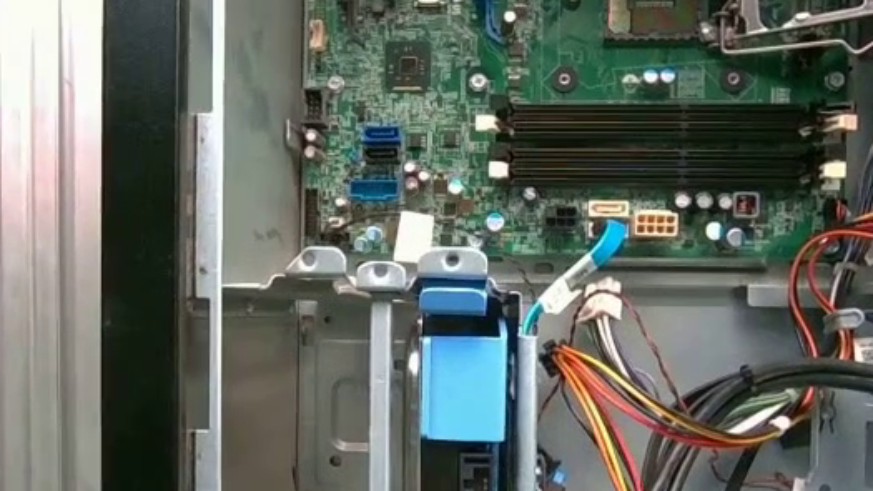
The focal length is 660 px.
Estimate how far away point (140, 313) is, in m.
0.152
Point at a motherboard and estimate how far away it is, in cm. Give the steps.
Location: (521, 82)
Endpoints: (307, 88), (847, 93)
Span in the image = √((847 − 307)² + (93 − 88)²) = 540 px
True span ≈ 24.1 cm
Distance from the camera = focal length × true span / span in the image = 660 × 24.1 / 540 = 29.5 cm
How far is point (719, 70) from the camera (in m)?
0.292
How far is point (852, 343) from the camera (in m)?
0.268
